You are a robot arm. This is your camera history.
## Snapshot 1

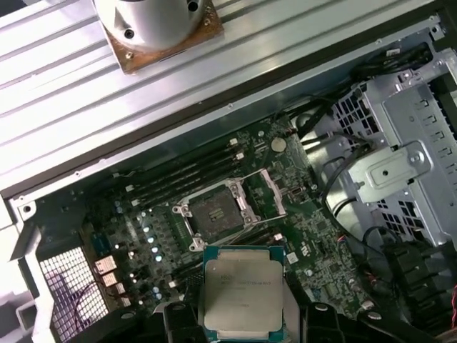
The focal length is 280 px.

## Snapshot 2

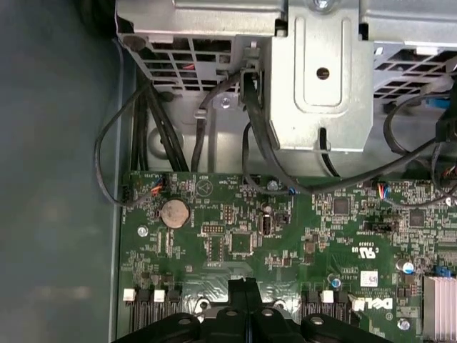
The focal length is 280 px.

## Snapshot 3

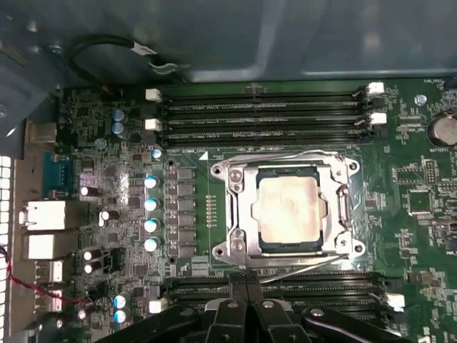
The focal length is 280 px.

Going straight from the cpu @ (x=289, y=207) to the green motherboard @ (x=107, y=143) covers 5 inches.
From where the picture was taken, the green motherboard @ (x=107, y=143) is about 8 inches away.
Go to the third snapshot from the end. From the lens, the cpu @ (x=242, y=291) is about 6 inches away.
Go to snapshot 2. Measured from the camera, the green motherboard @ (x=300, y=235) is 8 inches away.
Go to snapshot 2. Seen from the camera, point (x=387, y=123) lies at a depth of 8 inches.
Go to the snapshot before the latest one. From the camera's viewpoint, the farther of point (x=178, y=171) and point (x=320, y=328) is point (x=178, y=171).
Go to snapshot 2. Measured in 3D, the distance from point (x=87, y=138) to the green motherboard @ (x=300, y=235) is 6 inches.
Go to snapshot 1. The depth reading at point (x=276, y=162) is 15 inches.
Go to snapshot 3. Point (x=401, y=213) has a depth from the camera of 8 inches.
